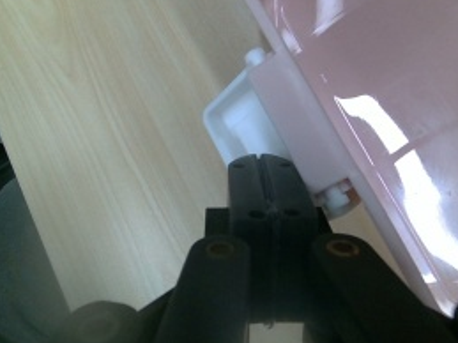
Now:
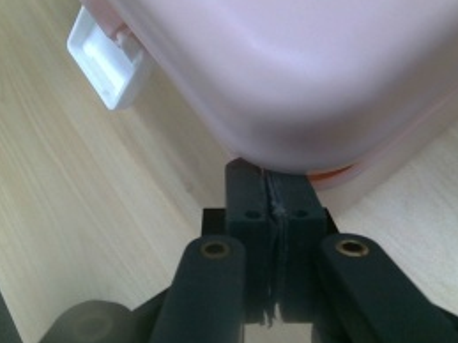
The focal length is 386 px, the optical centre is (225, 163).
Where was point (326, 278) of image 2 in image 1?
on the gripper
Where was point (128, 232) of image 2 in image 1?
hidden
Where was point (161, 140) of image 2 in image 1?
hidden
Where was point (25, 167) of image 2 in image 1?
[100, 167]
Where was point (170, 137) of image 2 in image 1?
hidden
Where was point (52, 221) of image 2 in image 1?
[131, 239]
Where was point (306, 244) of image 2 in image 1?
on the gripper
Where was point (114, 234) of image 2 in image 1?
hidden
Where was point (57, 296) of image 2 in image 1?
hidden
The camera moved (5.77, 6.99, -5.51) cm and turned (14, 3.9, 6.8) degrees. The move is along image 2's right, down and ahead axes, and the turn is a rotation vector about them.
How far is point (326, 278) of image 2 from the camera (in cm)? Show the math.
In image 1: it moves with the camera, so can't triangulate
Depth by eye ≈ 7.0 cm
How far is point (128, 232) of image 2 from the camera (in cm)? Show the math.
In image 1: hidden, so can't triangulate
Depth by eye ≈ 25.5 cm
